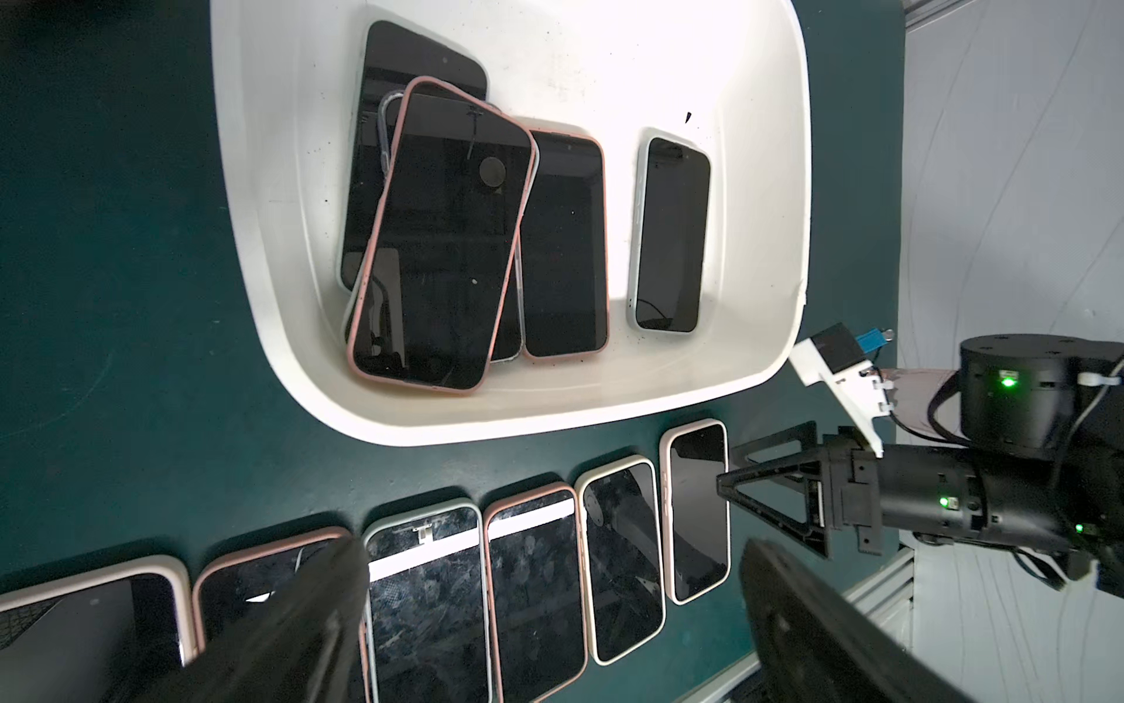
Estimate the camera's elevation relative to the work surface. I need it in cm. 26.2 cm.
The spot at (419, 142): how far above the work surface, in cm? 5.1 cm.
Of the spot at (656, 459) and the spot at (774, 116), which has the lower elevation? The spot at (656, 459).
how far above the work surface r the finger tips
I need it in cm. 18.0 cm.
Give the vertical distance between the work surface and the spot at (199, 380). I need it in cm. 0.0 cm.
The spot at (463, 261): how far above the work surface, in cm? 5.0 cm.
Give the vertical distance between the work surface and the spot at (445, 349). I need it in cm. 4.9 cm.
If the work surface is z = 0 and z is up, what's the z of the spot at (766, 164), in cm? 5.1 cm.
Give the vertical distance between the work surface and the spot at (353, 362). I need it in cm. 4.4 cm.
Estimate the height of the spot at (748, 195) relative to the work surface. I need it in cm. 3.5 cm.
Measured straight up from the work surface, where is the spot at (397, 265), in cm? 4.7 cm.
